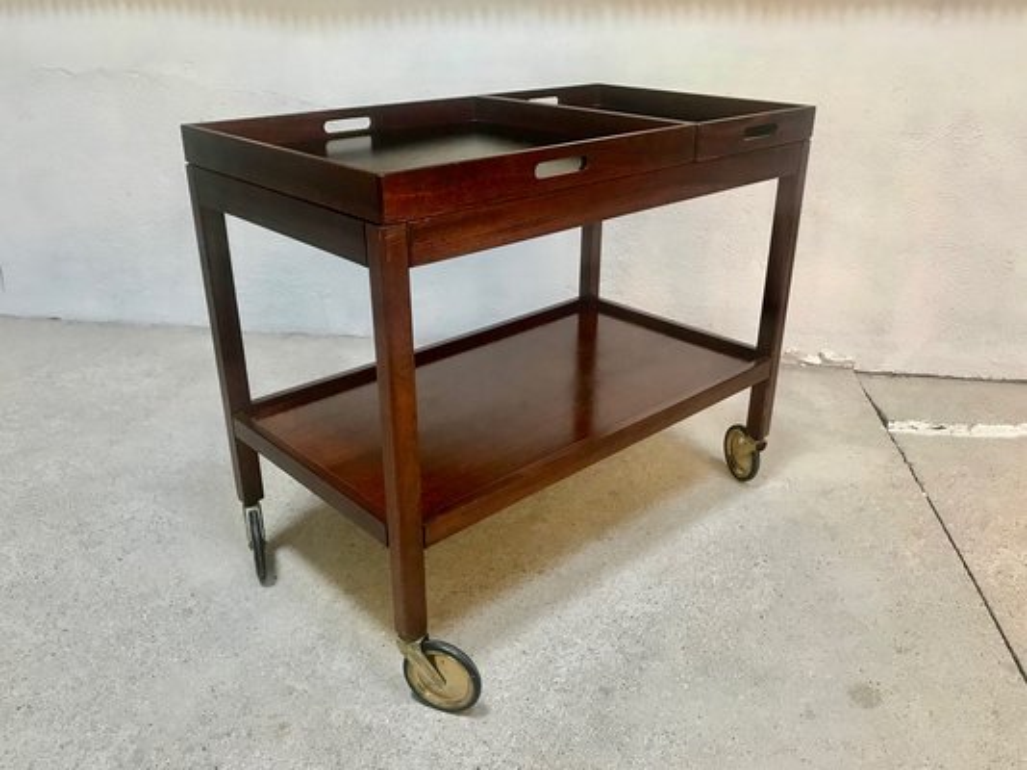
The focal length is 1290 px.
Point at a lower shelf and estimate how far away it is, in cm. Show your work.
Position in the image: (504, 410)
Opposite edges: (274, 461), (754, 353)
Span in pixels = √((754 - 274)² + (461 - 353)²) = 492 px
Actual span ≈ 73.8 cm
Depth = focal length × actual span / span in pixels = 1290 × 73.8 / 492 = 193.5 cm
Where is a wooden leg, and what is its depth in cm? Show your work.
Position in the image: (399, 426)
Opposite edges: (387, 230), (414, 638)
Span in pixels = √((414 - 387)² + (638 - 230)²) = 409 px
Actual span ≈ 49.0 cm
Depth = focal length × actual span / span in pixels = 1290 × 49.0 / 409 = 154.5 cm
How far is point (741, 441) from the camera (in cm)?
217.3
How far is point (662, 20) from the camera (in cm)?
240.4
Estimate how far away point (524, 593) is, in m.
1.890
